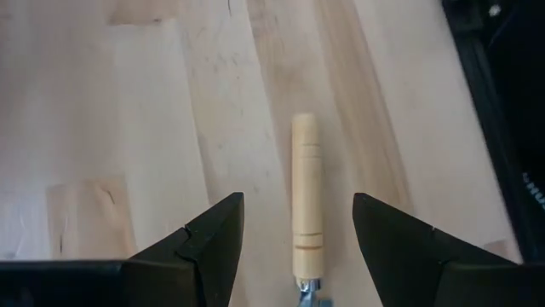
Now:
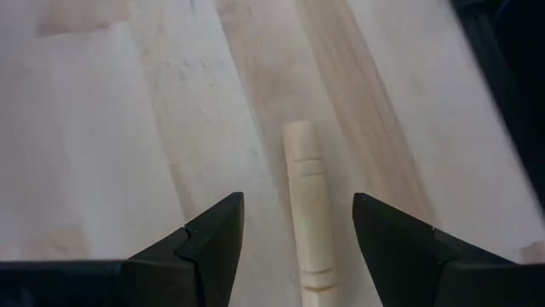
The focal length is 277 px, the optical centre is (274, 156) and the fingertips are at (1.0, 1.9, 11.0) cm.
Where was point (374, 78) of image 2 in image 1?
[373, 82]
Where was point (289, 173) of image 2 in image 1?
[293, 154]
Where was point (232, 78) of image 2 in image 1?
[255, 73]
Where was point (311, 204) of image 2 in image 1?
[308, 179]
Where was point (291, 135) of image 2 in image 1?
[298, 124]
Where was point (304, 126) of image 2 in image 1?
[309, 118]
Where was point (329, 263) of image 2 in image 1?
[318, 229]
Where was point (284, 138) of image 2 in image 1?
[293, 126]
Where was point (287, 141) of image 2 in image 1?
[294, 128]
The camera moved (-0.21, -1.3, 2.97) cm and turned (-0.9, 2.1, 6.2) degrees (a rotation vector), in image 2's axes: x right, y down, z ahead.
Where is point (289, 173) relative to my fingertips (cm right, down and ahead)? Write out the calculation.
Match in image 1: (293, 154)
Lens distortion: small
Corrected for the turn = (293, 154) rotated by (0.9, -2.1, -6.2) degrees = (282, 148)
Parallax in y = 148 - 173 = -25 px
Pixels from centre = 148 - 156 = -8 px
Depth = (focal length * move down - pixels from centre * move ahead) / parallax = (277 * (-1.3) - (-8) * 2.97) / (-25) = (-360.1 - (-23.76)) / (-25) = -336.34 / (-25) = 13.5 cm
Right of the camera = (x - centre x) * depth / focal length = (289 - 274) * 13.5 / 277 = 0.7 cm
Down from the camera = (y - centre y) * depth / focal length = (173 - 156) * 13.5 / 277 = 0.8 cm
Offset = (right, down, depth) - fingertips = (0.7, 0.8, 13.5) - (1.0, 1.9, 11.0) = (-0.3, -1.1, 2.5) cm
Would closing now pinch that exact spot? no
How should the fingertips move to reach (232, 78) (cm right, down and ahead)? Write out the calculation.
Match in image 1: (255, 73)
Lens distortion: small
Corrected for the turn = (255, 73) rotated by (0.9, -2.1, -6.2) degrees = (235, 71)
Parallax in y = 71 - 78 = -7 px, too small to triangulate
Depth ~ 14.4 cm
Right of the camera = (x - centre x) * depth / focal length = (232 - 274) * 14.4 / 277 = -2.2 cm
Down from the camera = (y - centre y) * depth / focal length = (78 - 156) * 14.4 / 277 = -4.1 cm
Offset = (right, down, depth) - fingertips = (-2.2, -4.1, 14.4) - (1.0, 1.9, 11.0) = (-3.2, -6.0, 3.4) cm
Would closing now pinch that exact spot? no
